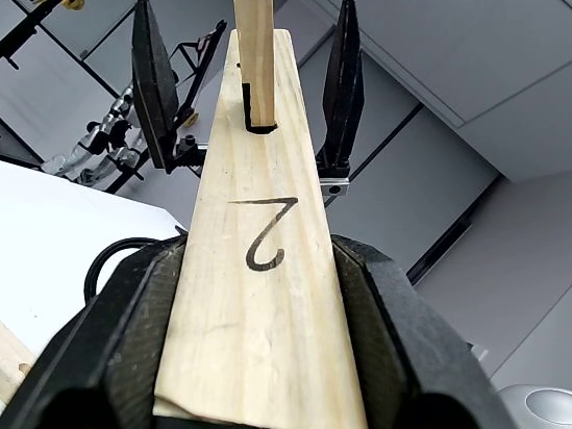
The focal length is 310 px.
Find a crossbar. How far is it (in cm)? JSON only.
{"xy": [251, 28], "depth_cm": 10.1}
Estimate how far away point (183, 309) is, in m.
0.077
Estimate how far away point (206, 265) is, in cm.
8.7
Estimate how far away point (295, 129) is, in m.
0.132
